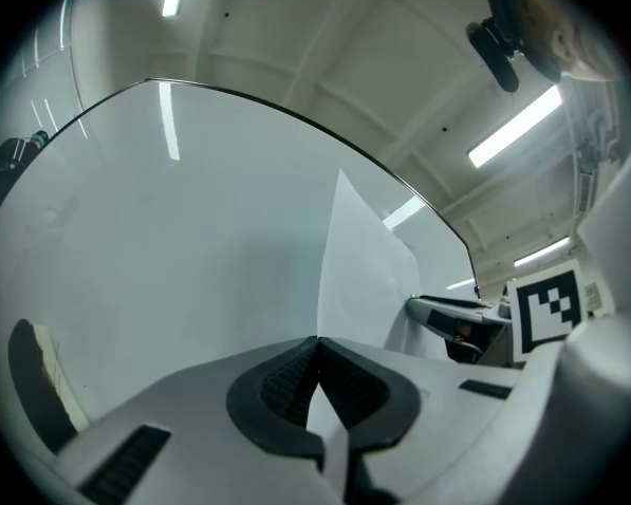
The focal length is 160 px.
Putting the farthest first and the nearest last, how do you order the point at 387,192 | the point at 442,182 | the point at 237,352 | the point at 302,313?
1. the point at 442,182
2. the point at 387,192
3. the point at 302,313
4. the point at 237,352

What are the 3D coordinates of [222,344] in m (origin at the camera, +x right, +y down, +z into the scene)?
(-0.072, 0.071, 0.102)

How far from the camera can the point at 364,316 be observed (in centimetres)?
15.2

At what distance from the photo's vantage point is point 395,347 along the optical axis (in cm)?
15.3

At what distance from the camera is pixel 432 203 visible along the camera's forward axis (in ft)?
7.688

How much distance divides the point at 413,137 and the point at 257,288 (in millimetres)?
2557

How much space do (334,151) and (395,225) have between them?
0.627 feet

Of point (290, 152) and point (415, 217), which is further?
point (415, 217)

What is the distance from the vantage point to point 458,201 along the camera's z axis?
2022 millimetres

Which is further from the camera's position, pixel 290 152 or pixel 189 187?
pixel 290 152

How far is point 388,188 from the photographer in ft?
1.066

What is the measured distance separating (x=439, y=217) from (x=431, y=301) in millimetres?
383

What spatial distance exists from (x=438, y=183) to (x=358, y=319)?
114.62 inches

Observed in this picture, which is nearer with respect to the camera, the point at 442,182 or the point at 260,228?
the point at 260,228

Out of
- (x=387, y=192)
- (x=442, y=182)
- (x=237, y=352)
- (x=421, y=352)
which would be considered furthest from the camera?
(x=442, y=182)

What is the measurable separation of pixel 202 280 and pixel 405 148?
2607 mm

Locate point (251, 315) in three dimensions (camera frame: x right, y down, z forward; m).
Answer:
(-0.053, 0.052, 0.121)

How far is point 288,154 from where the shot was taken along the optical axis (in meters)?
0.228

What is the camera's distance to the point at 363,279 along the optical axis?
16.4 cm

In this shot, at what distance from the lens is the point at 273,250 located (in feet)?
0.504

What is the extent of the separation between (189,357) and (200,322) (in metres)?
0.028

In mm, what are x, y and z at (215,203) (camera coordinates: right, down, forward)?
(-104, -52, 147)

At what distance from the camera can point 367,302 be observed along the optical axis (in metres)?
0.157
